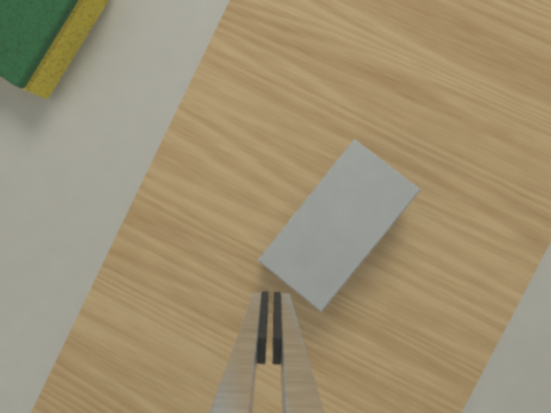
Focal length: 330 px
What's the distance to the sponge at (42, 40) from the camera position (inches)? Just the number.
8.2
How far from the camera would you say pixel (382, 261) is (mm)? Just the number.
216
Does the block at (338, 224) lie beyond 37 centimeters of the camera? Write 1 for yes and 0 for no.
0
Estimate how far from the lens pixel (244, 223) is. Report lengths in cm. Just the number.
22.3
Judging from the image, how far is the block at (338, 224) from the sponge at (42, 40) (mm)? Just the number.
215
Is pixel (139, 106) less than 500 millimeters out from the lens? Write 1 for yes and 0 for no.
1
